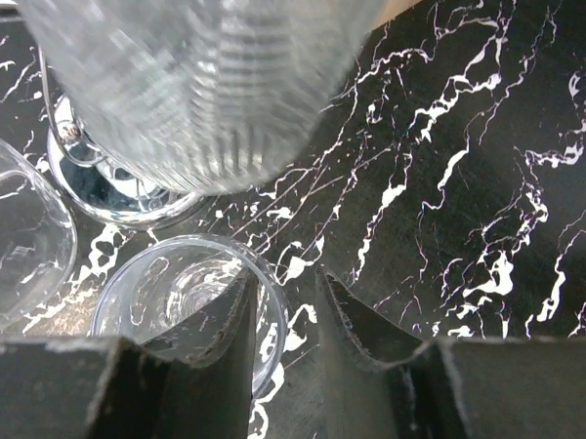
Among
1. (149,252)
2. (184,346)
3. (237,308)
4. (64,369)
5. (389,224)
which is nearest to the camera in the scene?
(64,369)

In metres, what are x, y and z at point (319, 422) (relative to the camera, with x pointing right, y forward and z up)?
(0.022, 0.309, -0.167)

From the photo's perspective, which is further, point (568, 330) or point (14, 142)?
point (568, 330)

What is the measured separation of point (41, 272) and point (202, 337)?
293mm

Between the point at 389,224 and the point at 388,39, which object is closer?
the point at 389,224

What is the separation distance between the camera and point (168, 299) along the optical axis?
0.312m

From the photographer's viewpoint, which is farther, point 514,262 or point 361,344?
point 514,262

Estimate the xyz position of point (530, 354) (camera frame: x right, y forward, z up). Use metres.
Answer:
(0.021, 0.033, -0.012)

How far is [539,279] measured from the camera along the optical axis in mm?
351

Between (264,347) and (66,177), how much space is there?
0.214 meters

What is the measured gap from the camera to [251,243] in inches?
12.96

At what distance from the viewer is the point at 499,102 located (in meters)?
0.380

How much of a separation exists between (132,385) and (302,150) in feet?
1.050

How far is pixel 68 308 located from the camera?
0.304 metres

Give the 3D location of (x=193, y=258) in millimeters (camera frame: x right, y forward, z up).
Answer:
(-83, 319, -32)

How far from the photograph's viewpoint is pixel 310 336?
321 millimetres

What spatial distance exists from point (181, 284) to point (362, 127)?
0.215 meters

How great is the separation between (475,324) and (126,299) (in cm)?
30.1

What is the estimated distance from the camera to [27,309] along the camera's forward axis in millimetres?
301

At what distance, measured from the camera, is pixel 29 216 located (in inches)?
12.33

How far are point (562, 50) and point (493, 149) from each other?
14.2cm

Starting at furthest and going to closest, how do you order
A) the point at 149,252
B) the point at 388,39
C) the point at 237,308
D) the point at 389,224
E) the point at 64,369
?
the point at 388,39
the point at 389,224
the point at 149,252
the point at 237,308
the point at 64,369

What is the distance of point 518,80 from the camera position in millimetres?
386
